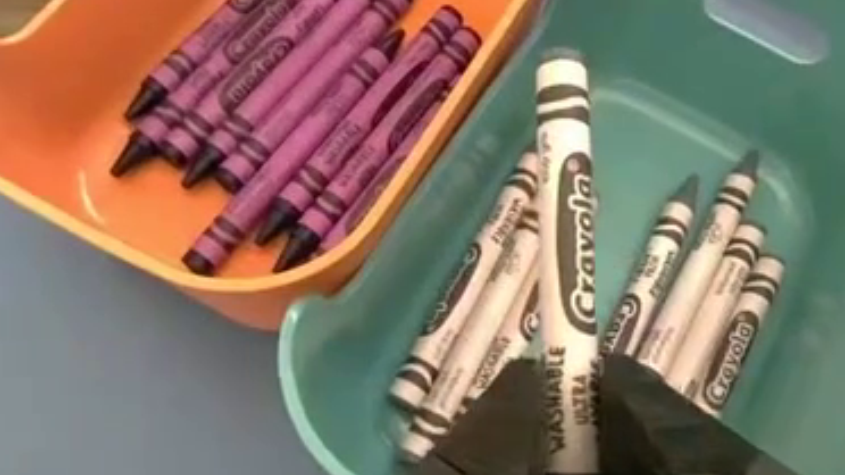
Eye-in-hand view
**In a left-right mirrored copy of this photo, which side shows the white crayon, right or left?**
left

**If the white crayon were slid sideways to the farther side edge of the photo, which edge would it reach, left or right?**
left

